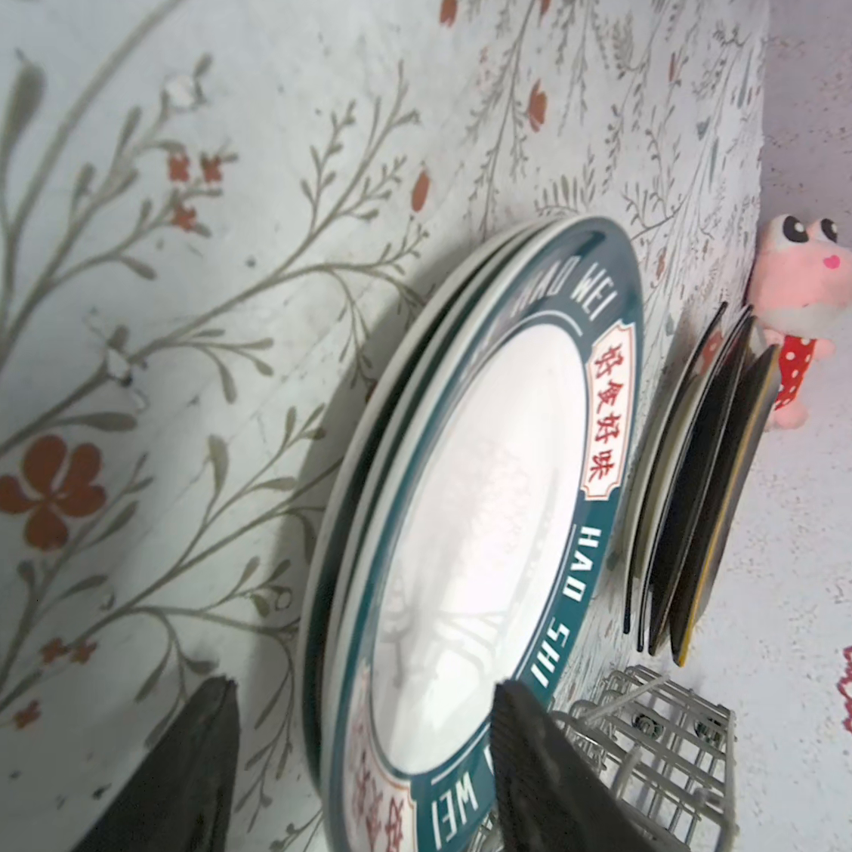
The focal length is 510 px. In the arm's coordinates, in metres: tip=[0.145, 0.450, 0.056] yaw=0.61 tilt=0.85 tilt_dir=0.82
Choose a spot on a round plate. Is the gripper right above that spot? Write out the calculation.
Round plate: at (489, 531)
Going straight down, the gripper lands at: (319, 676)
Gap right in the image ≈ 0.086 m
Gap up in the image ≈ -0.009 m, after correcting for the viewing angle (in raw pixels, the point is above the landing spot)
Image right, in the arm's axes = (cos(yaw), sin(yaw)) = (cos(0.61), sin(0.61)) = (0.820, 0.573)
Image up, in the arm's axes = (-sin(yaw), cos(yaw)) = (-0.573, 0.820)
Move = gap right * image right + gap up * image up = 0.086 * (0.820, 0.573) + (-0.009) * (-0.573, 0.820) = (0.076, 0.042) m
New position = tip + move = (0.145, 0.450) + (0.076, 0.042) = (0.221, 0.492) m
Length of the move = sqrt(0.076^2 + 0.042^2) = 0.087 m
Lined up (within 0.02 m)? 0.087 >= 0.02, so no
